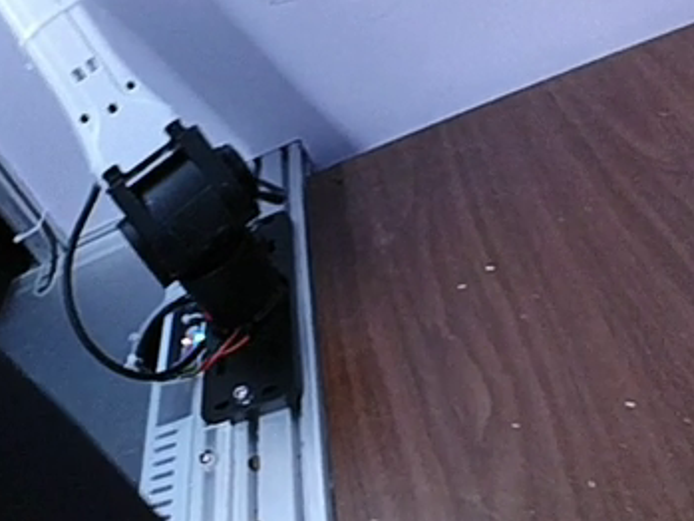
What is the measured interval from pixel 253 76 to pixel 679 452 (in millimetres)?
476

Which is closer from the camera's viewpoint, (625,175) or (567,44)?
(625,175)

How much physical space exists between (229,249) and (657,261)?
0.883 ft

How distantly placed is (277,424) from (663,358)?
23.1 cm

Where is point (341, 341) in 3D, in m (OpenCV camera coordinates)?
(-0.004, 0.053, 0.444)

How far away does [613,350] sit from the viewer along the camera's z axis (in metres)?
0.351

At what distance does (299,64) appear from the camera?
1.966 feet

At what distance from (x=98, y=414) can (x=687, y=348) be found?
1.330 feet

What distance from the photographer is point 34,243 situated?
2.251 feet

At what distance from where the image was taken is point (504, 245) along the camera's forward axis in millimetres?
444

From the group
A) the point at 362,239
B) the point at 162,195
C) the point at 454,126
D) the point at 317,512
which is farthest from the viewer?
the point at 454,126

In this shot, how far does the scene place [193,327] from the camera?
0.506 metres

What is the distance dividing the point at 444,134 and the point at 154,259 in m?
0.283

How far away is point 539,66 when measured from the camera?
1.981 ft

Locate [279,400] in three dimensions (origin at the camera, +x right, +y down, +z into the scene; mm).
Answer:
(-42, 87, 413)

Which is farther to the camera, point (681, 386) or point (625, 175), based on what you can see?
point (625, 175)

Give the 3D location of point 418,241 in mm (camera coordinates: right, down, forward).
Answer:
(51, -14, 484)

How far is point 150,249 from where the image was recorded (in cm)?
38.9

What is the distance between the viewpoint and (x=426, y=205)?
20.02 inches

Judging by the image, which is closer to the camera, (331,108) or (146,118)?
(146,118)

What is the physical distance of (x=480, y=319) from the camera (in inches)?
16.07

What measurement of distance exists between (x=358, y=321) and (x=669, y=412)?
0.213 m

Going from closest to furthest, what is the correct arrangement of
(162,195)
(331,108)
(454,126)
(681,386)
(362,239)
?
(681,386) < (162,195) < (362,239) < (454,126) < (331,108)
